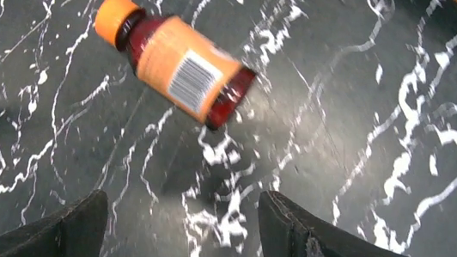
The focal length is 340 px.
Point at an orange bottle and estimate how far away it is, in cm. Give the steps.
Location: (172, 58)
Opposite edges: (101, 6), (237, 104)
Size in the image = sqrt((237 - 101)^2 + (104 - 6)^2) = 168 px
Real size: about 9.9 cm
Distance = focal length * real size / size in the image = 340 * 9.9 / 168 = 20.0 cm
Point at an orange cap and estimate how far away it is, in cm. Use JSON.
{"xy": [117, 6], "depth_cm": 19.6}
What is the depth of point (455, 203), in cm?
21.7
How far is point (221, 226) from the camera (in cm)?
23.4
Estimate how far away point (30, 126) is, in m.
0.242
